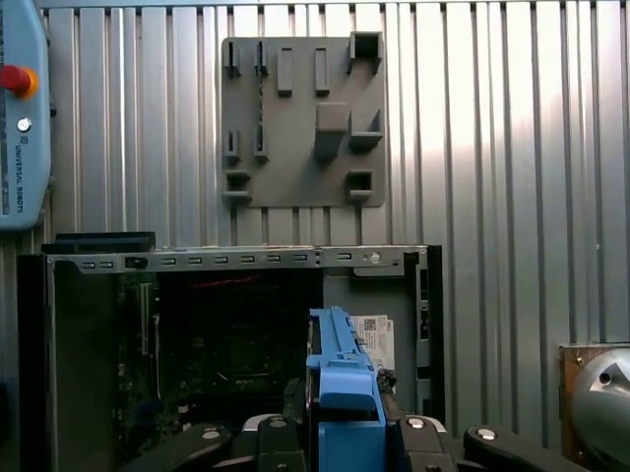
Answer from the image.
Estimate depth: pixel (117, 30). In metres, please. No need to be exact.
0.50 metres

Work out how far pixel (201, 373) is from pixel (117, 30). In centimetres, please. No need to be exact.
45 centimetres

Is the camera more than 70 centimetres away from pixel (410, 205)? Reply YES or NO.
NO

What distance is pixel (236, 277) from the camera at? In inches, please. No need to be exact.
13 inches

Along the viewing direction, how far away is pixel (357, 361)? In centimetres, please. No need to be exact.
14 centimetres

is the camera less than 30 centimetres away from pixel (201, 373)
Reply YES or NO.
NO

